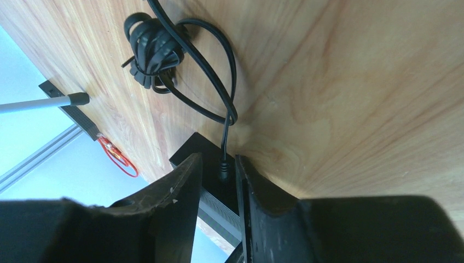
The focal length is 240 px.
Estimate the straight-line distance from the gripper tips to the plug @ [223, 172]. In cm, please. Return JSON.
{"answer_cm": 0.9}
